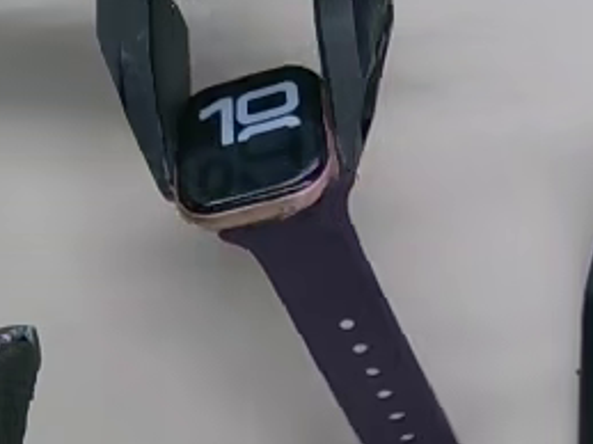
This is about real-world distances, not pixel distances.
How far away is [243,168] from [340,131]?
22mm

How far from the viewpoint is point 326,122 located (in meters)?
0.189

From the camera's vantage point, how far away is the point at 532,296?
1.035 ft

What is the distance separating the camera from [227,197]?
18.2 centimetres

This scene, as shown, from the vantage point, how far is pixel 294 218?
0.185m

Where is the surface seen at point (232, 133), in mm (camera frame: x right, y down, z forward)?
(-14, -18, 187)

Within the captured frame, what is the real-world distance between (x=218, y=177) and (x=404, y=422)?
0.250 ft

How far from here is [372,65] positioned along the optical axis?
0.197 metres

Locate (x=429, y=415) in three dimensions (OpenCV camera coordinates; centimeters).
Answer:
(3.1, 4.6, 21.4)

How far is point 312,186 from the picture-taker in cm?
17.9

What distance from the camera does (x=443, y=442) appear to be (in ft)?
0.719

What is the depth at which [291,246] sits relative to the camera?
0.619ft

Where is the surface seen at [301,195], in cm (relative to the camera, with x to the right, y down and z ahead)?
(0.1, -0.5, 17.9)

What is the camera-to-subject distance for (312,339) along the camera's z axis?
201 mm
